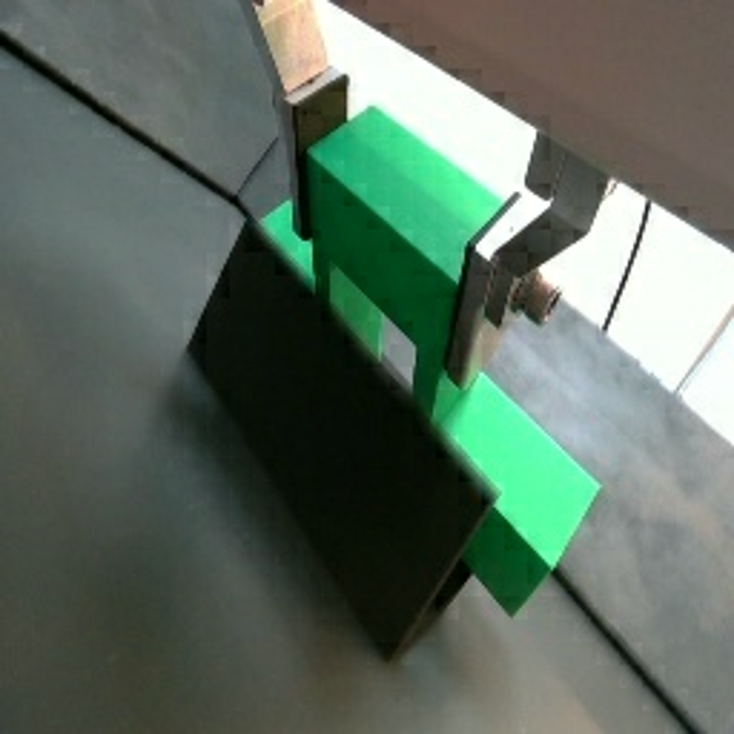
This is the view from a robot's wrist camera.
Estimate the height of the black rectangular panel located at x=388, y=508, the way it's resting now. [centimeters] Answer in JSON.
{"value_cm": 4.5}
